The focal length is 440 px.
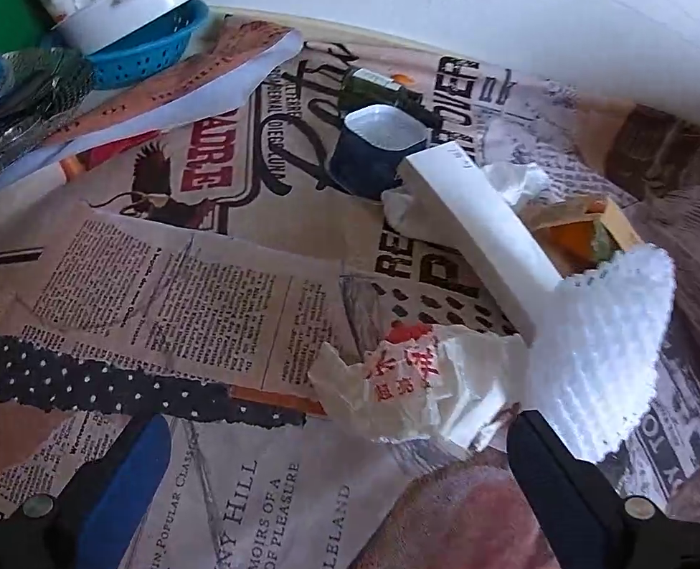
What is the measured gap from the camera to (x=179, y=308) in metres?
0.230

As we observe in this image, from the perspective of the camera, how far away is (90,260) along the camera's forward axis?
23.9 cm

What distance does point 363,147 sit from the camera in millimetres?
280

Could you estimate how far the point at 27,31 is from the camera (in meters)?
0.299

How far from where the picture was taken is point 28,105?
0.814 feet

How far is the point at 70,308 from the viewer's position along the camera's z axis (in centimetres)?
21.7

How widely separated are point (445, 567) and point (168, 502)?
0.424 ft

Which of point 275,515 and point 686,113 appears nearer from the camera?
point 275,515

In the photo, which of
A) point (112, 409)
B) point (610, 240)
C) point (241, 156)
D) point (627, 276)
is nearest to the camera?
point (627, 276)

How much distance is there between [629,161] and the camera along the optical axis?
39.7cm

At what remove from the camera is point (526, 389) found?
183 mm

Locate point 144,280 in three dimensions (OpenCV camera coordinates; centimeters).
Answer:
(-11.9, -0.3, 23.7)

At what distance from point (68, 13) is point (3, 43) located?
3.90 inches

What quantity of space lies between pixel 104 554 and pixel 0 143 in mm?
300

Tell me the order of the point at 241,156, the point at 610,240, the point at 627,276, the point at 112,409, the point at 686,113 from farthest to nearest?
the point at 686,113, the point at 241,156, the point at 610,240, the point at 112,409, the point at 627,276

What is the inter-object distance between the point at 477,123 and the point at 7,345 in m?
0.417

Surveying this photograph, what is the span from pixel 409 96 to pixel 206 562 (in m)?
0.369

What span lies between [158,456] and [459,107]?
1.329 feet

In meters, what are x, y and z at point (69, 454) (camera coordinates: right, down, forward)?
(-0.137, 0.082, 0.172)

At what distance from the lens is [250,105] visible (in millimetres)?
355

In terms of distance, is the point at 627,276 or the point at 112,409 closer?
the point at 627,276

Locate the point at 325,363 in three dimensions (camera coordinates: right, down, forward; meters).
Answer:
(-0.011, 0.036, 0.199)
